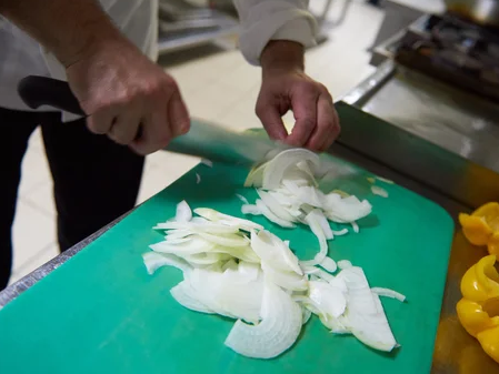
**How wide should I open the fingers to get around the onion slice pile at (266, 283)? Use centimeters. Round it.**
21

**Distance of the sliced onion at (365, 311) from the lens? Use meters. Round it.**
0.55

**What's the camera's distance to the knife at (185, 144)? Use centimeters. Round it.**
63

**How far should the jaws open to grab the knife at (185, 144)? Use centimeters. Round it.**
4

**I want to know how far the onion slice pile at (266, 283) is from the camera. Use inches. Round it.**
21

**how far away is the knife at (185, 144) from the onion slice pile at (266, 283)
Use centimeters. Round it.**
17

